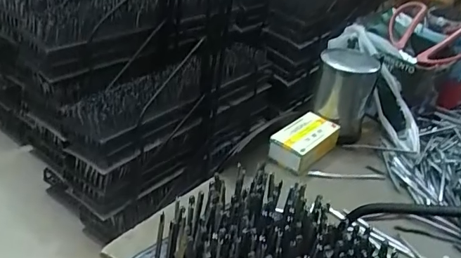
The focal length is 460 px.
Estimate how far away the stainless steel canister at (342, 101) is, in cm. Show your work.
Edge pixels: (365, 53), (337, 143)
Physical size ≈ 12.9 cm
Size in the image = sqrt((365 - 337)^2 + (143 - 53)^2) = 94 px
Depth = focal length * physical size / size in the image = 460 * 12.9 / 94 = 63.1 cm
